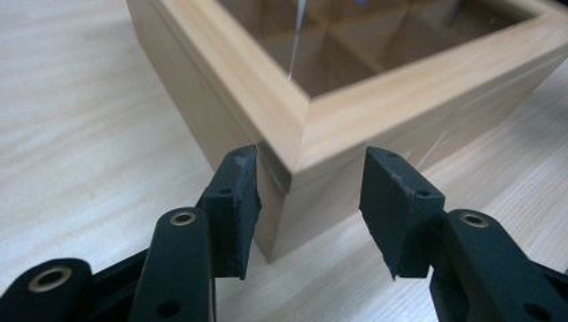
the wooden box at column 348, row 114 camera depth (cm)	11.0
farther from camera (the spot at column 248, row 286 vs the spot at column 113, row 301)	spot at column 248, row 286
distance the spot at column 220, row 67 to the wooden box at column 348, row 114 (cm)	5.3
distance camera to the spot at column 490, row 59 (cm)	14.2
